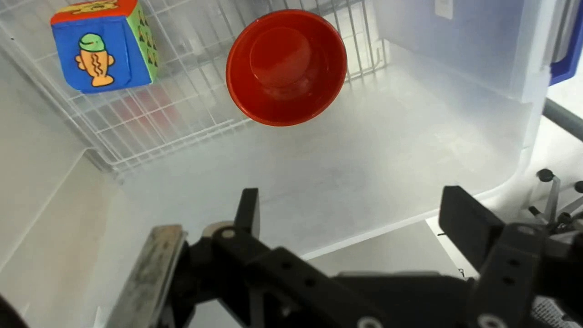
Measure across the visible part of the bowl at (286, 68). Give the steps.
Physical size: about 15.8 cm
Opposite edges: (229, 93), (343, 42)
Apparent size = sqrt((343 - 229)^2 + (93 - 42)^2) = 125 px
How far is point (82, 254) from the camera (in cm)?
42.4
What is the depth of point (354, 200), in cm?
39.3
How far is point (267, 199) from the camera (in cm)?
43.0
